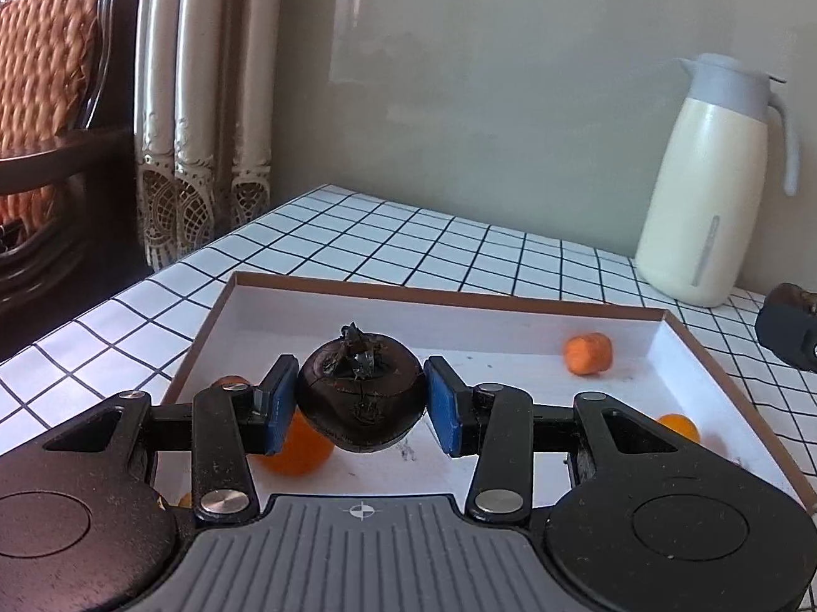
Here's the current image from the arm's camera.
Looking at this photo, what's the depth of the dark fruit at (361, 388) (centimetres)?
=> Its depth is about 12.4 centimetres.
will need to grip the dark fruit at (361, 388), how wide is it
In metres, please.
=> Looks like 0.036 metres.
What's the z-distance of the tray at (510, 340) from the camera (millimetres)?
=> About 318 millimetres from the camera.
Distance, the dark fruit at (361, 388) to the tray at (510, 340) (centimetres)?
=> It's about 22.3 centimetres.
